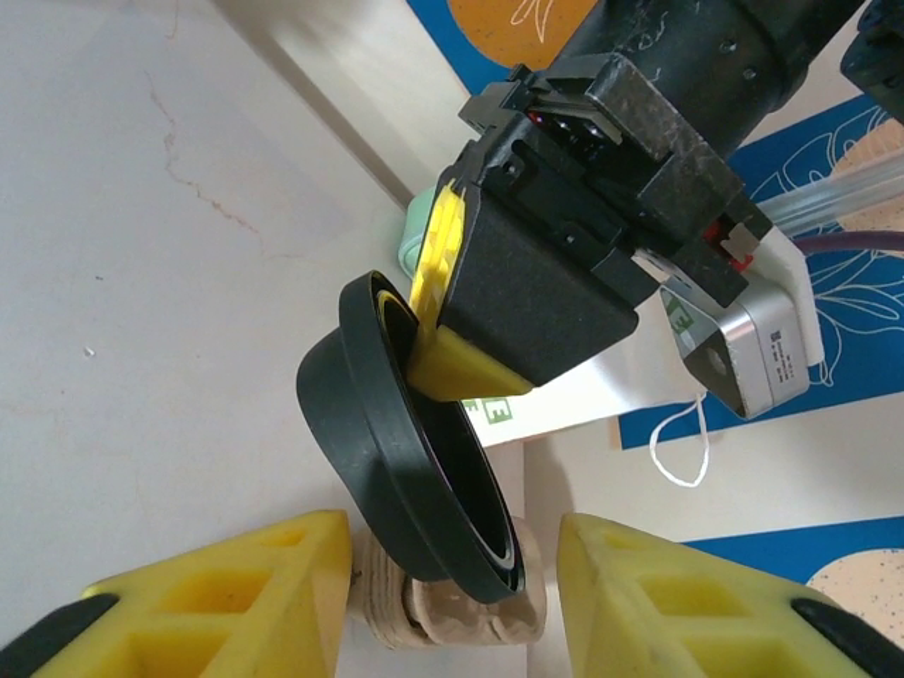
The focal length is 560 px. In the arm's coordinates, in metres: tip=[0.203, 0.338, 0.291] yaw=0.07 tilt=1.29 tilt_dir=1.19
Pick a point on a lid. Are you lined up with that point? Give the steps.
Lid: at (382, 438)
Spot straight below the gripper: left of the picture
Gap right in the picture ~ -0.004 m
Gap up in the picture ~ 0.019 m
Picture right, in the arm's axes = (cos(yaw), sin(yaw)) = (cos(0.07), sin(0.07)) = (0.998, 0.070)
Picture up, in the arm's axes = (-sin(yaw), cos(yaw)) = (-0.070, 0.998)
Move = gap right * picture right + gap up * picture up = -0.004 * (0.998, 0.070) + 0.019 * (-0.070, 0.998) = (-0.005, 0.019) m
Target = tip + move = (0.203, 0.338) + (-0.005, 0.019) = (0.198, 0.357) m
Length of the move = sqrt((-0.005)**2 + 0.019**2) = 0.01965 m
Lined up (within 0.02 m)? 0.01965 < 0.02, so yes
